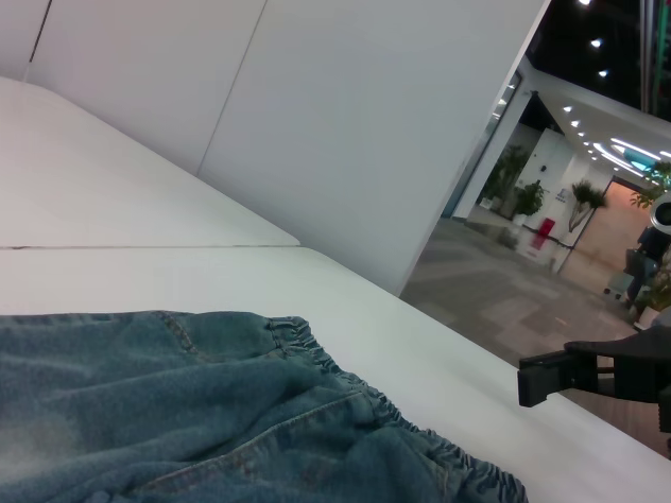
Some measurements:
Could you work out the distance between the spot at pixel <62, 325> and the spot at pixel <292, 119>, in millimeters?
About 619 mm, straight-line.

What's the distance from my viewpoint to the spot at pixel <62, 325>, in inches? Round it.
About 15 in from the camera.

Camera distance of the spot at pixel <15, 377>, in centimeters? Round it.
Close to 32 cm.

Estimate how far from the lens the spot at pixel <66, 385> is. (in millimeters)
331 mm or so.

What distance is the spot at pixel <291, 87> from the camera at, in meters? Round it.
The spot at pixel <291, 87> sits about 0.95 m away.

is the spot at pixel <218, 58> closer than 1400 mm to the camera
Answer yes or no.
yes

